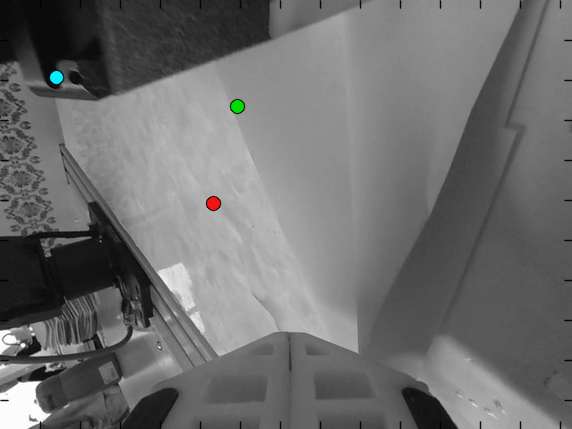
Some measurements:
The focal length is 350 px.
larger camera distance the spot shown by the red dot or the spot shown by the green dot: spot shown by the red dot
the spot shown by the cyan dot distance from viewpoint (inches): 3.0
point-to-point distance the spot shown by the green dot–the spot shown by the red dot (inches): 2.4
